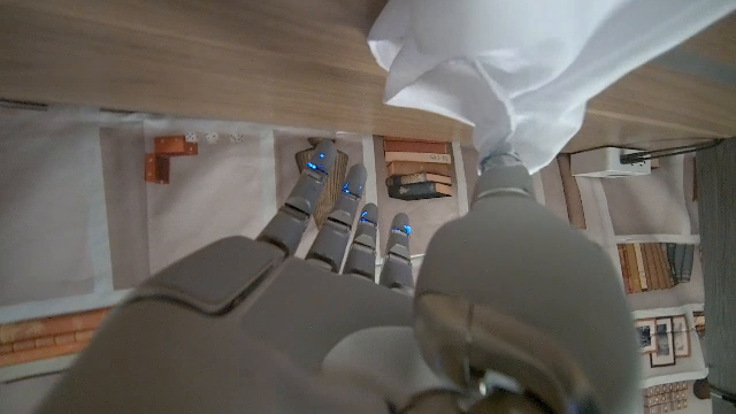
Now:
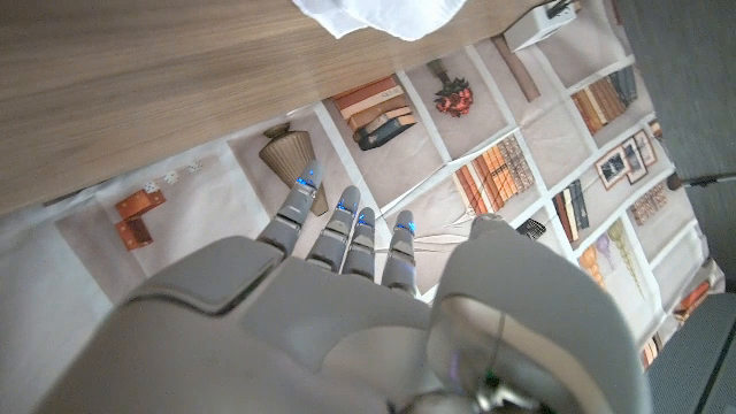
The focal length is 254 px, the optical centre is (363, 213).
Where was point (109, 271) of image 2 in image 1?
[120, 190]
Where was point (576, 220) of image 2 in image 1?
hidden
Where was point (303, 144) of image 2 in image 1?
[338, 164]
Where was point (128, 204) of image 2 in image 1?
[165, 142]
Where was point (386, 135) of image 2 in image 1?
[418, 193]
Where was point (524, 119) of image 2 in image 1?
hidden
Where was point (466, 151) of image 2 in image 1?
hidden
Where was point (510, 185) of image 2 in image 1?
hidden
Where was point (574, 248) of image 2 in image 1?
hidden
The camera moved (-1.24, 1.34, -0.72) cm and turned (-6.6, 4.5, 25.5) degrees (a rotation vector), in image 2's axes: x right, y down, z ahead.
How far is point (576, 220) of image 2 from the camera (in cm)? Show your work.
In image 1: hidden, so can't triangulate
Depth ≈ 50.3 cm
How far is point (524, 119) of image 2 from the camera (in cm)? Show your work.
In image 1: hidden, so can't triangulate
Depth ≈ 47.2 cm
